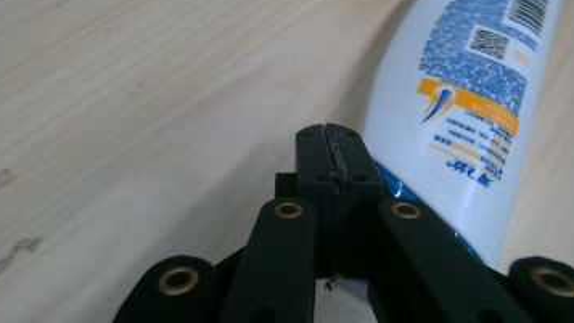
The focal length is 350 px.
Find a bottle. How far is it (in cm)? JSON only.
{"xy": [446, 126], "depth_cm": 11.3}
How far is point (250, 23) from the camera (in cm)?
16.5
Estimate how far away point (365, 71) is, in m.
0.162
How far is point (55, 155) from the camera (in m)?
0.128
